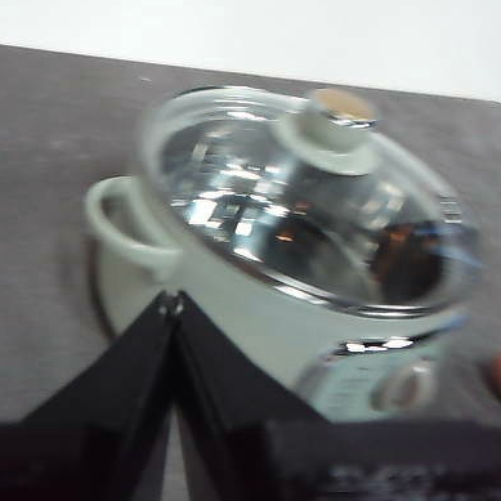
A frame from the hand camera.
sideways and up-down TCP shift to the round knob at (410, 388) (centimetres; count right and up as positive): (13.2, -14.3)
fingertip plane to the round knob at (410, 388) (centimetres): 15.1
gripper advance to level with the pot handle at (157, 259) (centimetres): 17.0
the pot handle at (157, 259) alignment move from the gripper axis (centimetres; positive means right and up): (-0.8, -7.4)
